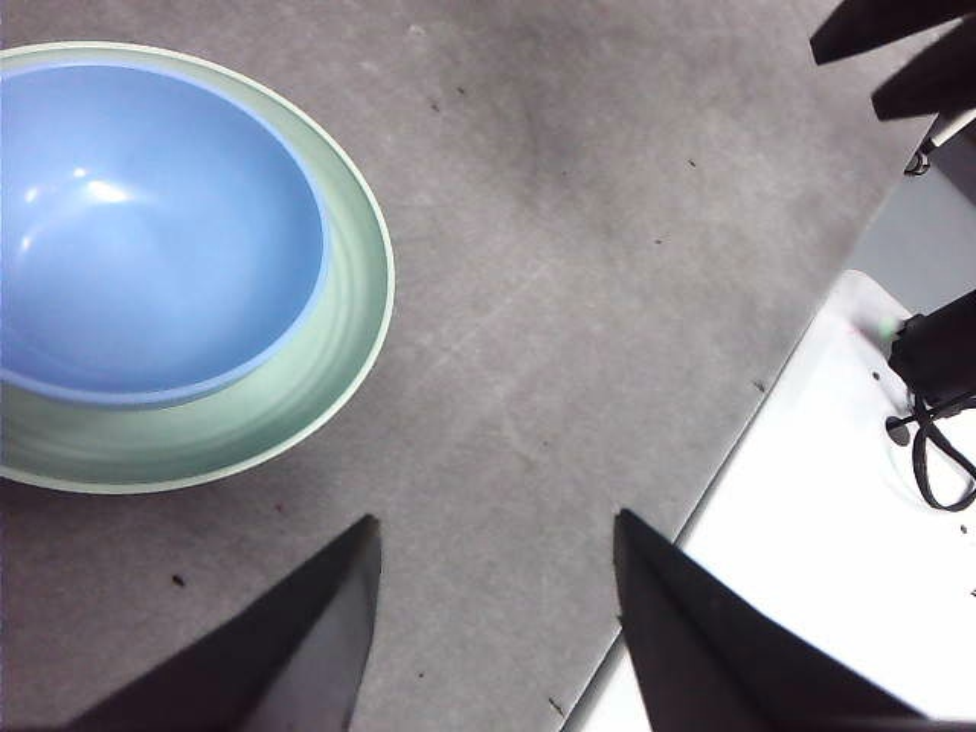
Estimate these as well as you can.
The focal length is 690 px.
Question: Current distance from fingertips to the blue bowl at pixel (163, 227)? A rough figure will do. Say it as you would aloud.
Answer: Two hundred twenty-eight millimetres.

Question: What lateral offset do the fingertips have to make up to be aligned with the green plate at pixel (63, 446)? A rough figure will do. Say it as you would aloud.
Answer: Left by one hundred forty-five millimetres.

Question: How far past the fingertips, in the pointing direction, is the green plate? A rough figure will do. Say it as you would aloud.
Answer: One hundred one millimetres.

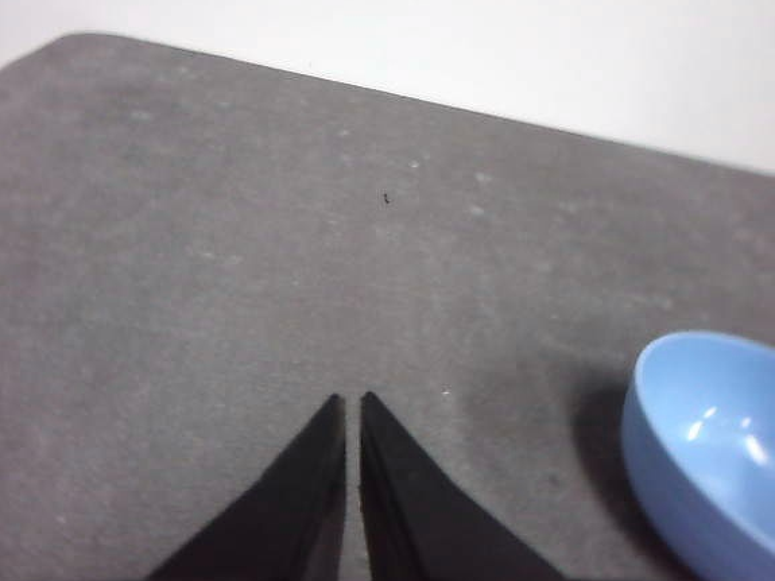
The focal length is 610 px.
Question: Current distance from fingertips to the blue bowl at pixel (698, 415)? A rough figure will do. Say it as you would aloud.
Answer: Two hundred fifty millimetres.

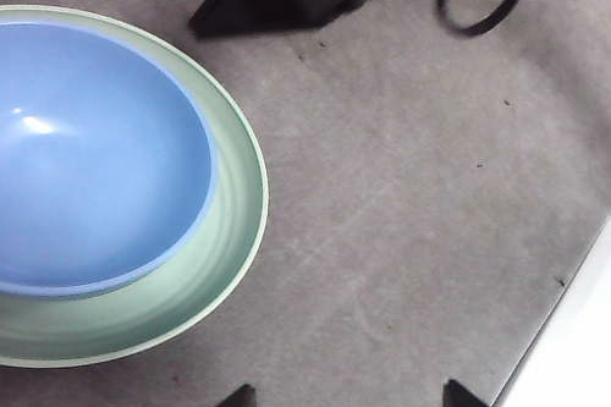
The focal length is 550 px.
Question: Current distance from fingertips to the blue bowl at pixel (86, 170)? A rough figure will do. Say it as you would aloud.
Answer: Two hundred twenty-one millimetres.

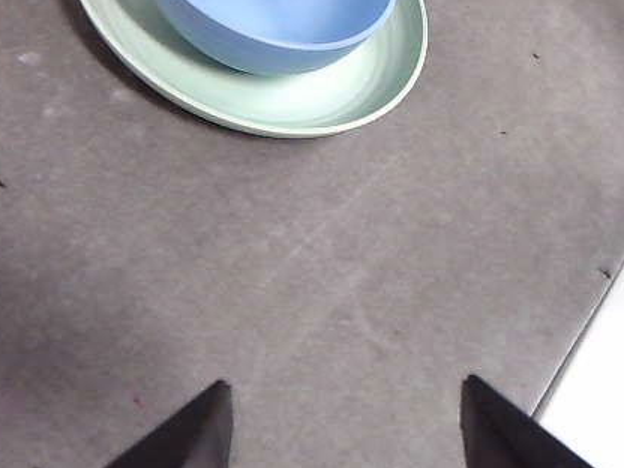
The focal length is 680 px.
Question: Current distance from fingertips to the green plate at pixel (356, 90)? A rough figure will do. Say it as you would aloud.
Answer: Two hundred eighty-eight millimetres.

